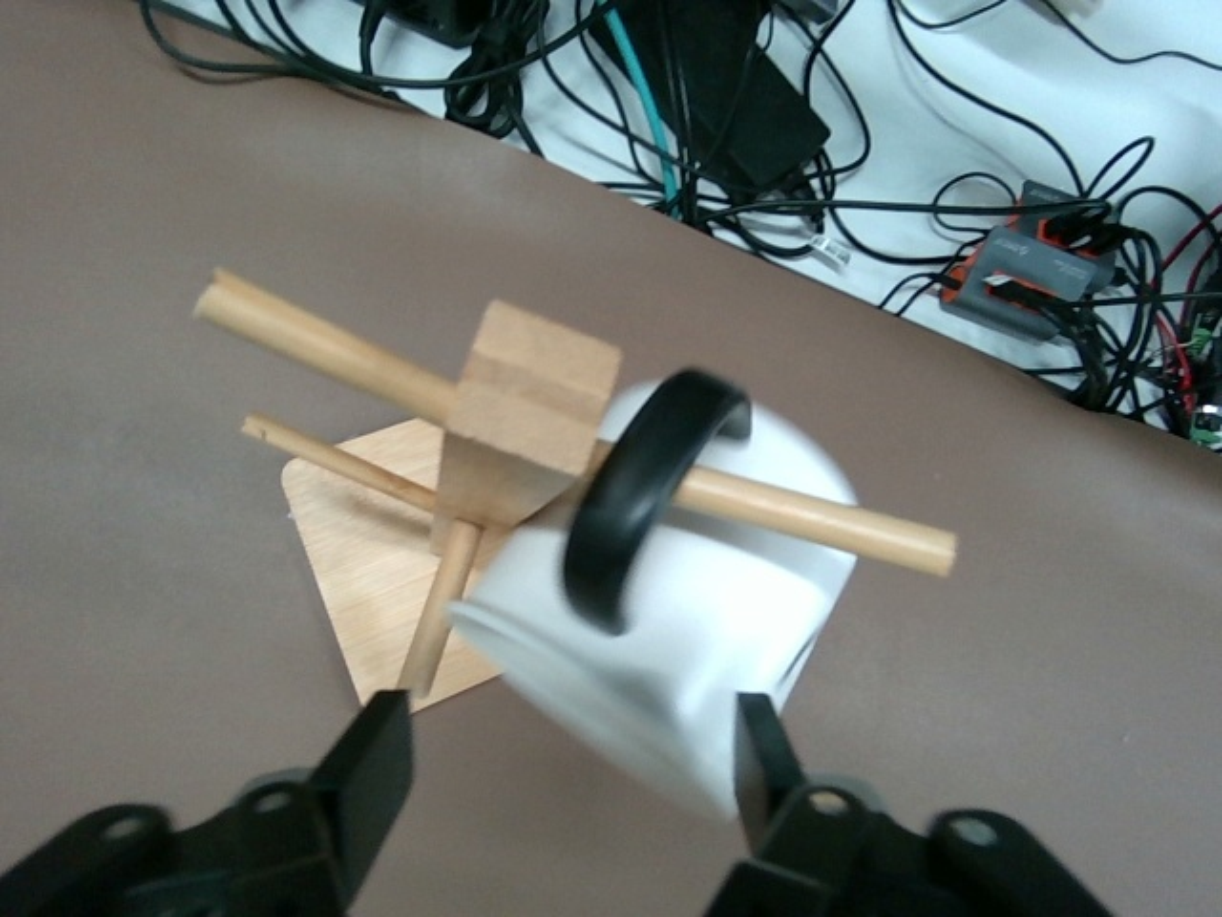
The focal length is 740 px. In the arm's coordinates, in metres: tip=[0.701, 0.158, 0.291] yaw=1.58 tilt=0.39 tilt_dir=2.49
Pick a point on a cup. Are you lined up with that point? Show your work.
Cup: pixel (659, 614)
Going straight down, the gripper lands at: (484, 678)
Offset right in the image ≈ 0.020 m
Offset up in the image ≈ 0.028 m
Image right, in the arm's axes = (cos(yaw), sin(yaw)) = (cos(1.58), sin(1.58)) = (-0.009, 1.000)
Image up, in the arm's axes = (-sin(yaw), cos(yaw)) = (-1.000, -0.009)
Move = offset right * image right + offset up * image up = 0.020 * (-0.009, 1.000) + 0.028 * (-1.000, -0.009) = (-0.028, 0.020) m
Target = tip + move = (0.701, 0.158) + (-0.028, 0.020) = (0.673, 0.178) m
Distance to move = sqrt((-0.028)^2 + 0.020^2) = 0.034 m
Lined up (within 0.02 m)? 0.034 >= 0.02, so no
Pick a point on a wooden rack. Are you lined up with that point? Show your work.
Wooden rack: pixel (526, 402)
Going straight down, the gripper lands at: (484, 678)
Offset right in the image ≈ -0.016 m (measured in the arm's xy plane; from this camera angle, the point appears right of the landing spot)
Offset up in the image ≈ 0.063 m
Image right, in the arm's axes = (cos(yaw), sin(yaw)) = (cos(1.58), sin(1.58)) = (-0.009, 1.000)
Image up, in the arm's axes = (-sin(yaw), cos(yaw)) = (-1.000, -0.009)
Move = offset right * image right + offset up * image up = -0.016 * (-0.009, 1.000) + 0.063 * (-1.000, -0.009) = (-0.063, -0.017) m
Target = tip + move = (0.701, 0.158) + (-0.063, -0.017) = (0.638, 0.141) m
Distance to move = sqrt((-0.063)^2 + (-0.017)^2) = 0.065 m
Lined up (within 0.02 m)? 0.065 >= 0.02, so no
